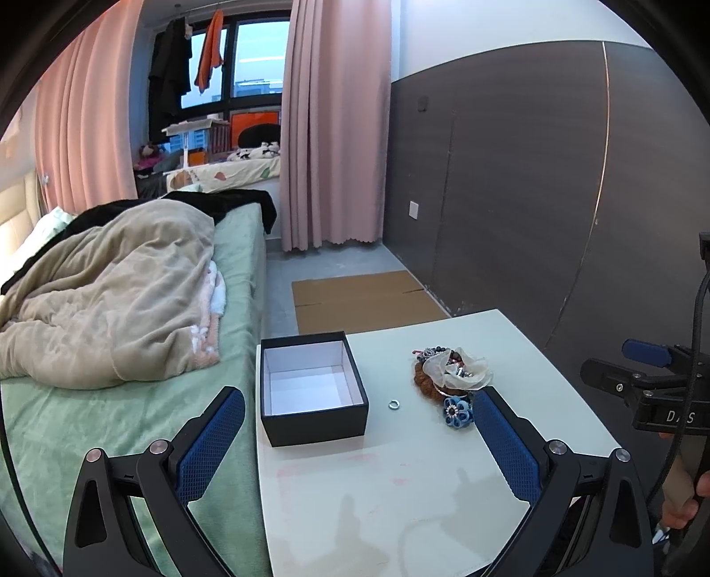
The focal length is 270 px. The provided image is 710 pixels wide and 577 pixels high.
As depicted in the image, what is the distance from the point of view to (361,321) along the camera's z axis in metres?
1.185

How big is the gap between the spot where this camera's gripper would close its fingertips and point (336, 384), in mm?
216

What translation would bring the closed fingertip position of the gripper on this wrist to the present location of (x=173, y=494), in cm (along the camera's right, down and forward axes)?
(-4.4, 1.1, -8.7)

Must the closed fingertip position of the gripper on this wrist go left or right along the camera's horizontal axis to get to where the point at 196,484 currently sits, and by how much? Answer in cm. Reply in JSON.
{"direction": "left", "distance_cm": 4.9}

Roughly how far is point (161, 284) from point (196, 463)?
1.559 ft

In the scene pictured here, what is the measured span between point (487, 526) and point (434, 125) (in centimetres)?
142.1

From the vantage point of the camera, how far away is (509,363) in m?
0.365

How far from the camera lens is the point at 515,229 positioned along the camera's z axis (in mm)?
770

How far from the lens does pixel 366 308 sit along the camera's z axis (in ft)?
4.150

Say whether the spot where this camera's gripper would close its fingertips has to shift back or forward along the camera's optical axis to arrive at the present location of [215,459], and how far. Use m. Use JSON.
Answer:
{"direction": "back", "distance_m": 0.056}

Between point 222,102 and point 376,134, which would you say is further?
point 222,102

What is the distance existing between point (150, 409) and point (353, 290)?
117.1 centimetres

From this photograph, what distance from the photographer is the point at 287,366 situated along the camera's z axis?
1.124 ft

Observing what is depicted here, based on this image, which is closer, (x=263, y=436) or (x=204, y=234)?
(x=263, y=436)

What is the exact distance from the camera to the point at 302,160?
1.378 meters

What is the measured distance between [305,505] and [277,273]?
1431 millimetres

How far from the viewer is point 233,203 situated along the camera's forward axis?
1.087 meters

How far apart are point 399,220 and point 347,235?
0.372 meters

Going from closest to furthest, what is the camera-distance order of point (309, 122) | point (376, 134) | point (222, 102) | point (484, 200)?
1. point (484, 200)
2. point (309, 122)
3. point (376, 134)
4. point (222, 102)

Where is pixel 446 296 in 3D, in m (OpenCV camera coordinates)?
(0.422, -0.058, 1.245)

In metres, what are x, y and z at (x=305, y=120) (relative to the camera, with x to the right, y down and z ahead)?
(-0.290, -1.054, 1.251)

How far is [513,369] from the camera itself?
35.5cm

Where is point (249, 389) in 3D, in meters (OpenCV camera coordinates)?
(-0.148, 0.110, 0.344)

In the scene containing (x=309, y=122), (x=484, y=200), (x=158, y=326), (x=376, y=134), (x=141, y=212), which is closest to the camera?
(x=158, y=326)

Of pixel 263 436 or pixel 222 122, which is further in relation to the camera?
pixel 222 122

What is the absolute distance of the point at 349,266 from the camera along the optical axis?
5.306 feet

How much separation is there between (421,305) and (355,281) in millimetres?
387
